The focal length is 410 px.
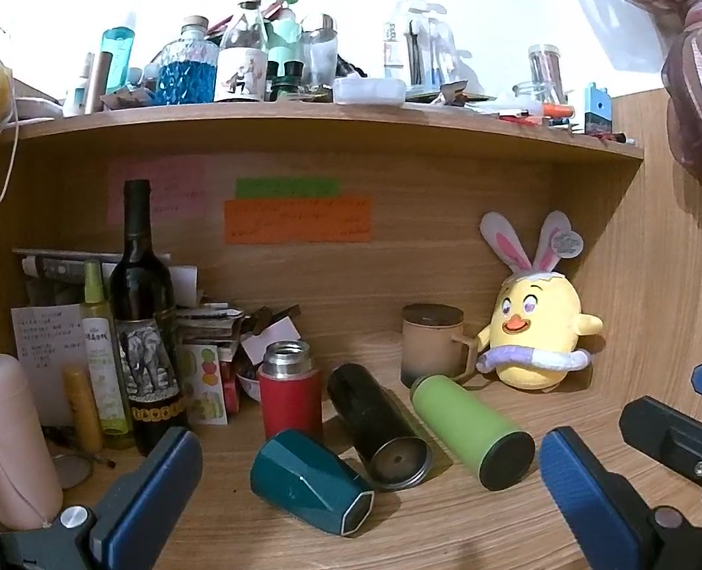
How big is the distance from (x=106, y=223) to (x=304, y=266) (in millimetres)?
305

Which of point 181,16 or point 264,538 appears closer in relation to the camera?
point 264,538

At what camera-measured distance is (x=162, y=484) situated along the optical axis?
0.265 feet

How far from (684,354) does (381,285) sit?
44.5 centimetres

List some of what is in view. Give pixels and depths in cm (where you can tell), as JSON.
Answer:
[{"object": "cluttered shelf", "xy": [332, 118], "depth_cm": 34.9}, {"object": "beige lidded mug", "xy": [433, 342], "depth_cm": 54.6}, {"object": "yellow chick plush", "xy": [541, 330], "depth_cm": 51.9}, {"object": "green flask", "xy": [471, 430], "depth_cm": 36.6}, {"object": "wine bottle", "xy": [145, 330], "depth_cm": 36.0}, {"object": "pink bottle", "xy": [4, 437]}]

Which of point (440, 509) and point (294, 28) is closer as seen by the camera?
point (440, 509)

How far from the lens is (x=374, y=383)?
47.0 centimetres

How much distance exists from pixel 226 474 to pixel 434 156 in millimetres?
518

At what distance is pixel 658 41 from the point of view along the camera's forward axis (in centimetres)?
38.9

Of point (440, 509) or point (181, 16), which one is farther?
point (181, 16)

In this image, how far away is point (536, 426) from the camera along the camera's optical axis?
1.507 ft

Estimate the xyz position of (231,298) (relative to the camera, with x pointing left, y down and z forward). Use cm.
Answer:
(17.3, 1.7, 57.1)

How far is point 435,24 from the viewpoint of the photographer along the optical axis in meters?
0.51

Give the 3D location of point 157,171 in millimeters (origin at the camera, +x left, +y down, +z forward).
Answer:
(275, -165, 515)

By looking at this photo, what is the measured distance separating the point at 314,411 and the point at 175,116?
307mm

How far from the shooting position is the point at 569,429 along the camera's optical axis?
95mm

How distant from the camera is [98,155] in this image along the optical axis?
1.464 feet

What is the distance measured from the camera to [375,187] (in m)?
0.58
